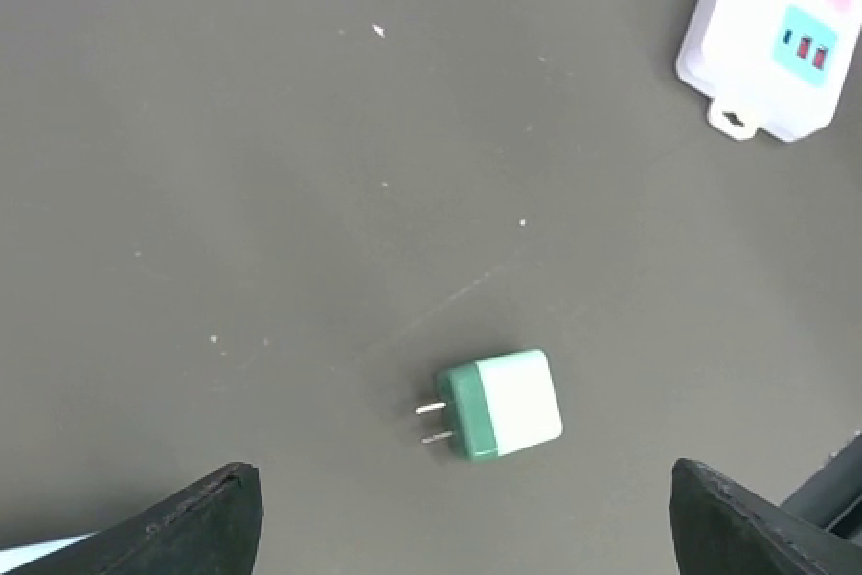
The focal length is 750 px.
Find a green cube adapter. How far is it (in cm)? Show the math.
Pixel: (497, 401)
Edges: (475, 361), (499, 458)
Size in pixels = sqrt((499 - 475)^2 + (458 - 361)^2) = 100 px
Physical size ≈ 4.2 cm
Depth = focal length * physical size / size in pixels = 750 * 4.2 / 100 = 31.5 cm
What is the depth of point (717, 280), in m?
0.379
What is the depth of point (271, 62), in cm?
31.9
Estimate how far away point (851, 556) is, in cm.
9.4
